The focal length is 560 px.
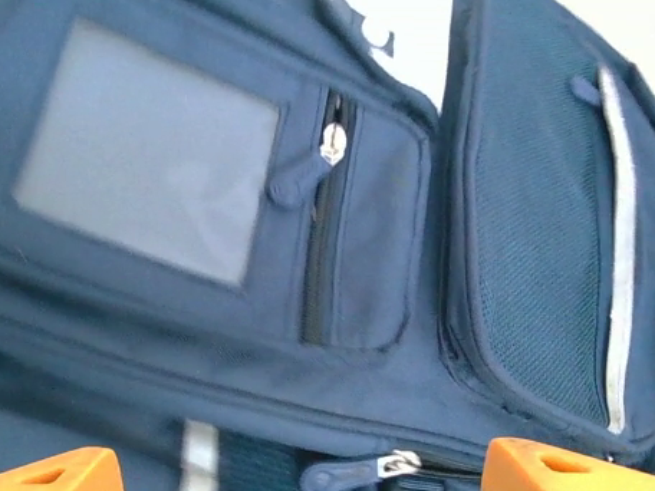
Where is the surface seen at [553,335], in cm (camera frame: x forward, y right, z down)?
(25.3, 10.0, 4.0)

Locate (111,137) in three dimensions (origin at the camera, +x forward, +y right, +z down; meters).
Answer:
(0.196, -0.077, -0.039)

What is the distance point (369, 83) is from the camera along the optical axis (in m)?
0.254

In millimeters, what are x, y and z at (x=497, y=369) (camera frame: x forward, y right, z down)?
(224, 67, 49)

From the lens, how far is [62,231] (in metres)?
0.176

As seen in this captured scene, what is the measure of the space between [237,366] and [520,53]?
0.774ft

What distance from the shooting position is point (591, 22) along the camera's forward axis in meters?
0.549

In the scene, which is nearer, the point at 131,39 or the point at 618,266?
the point at 131,39

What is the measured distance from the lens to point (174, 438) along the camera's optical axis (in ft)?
0.614

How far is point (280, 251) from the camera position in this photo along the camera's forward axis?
0.211 m

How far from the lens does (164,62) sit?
0.216 metres

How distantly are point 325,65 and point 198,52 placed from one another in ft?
0.181

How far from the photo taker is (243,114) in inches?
8.79

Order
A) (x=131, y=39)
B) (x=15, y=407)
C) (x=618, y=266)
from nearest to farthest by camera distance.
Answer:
(x=15, y=407)
(x=131, y=39)
(x=618, y=266)

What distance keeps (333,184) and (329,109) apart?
35 millimetres

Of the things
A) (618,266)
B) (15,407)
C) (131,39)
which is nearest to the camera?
(15,407)

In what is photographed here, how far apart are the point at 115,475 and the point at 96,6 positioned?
18.4cm

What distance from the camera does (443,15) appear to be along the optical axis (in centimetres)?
29.8

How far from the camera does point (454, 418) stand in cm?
22.7

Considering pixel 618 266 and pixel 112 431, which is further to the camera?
pixel 618 266

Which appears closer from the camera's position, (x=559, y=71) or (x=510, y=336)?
(x=510, y=336)

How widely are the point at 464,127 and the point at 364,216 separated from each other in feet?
0.247

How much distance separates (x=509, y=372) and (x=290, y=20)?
17.4 centimetres
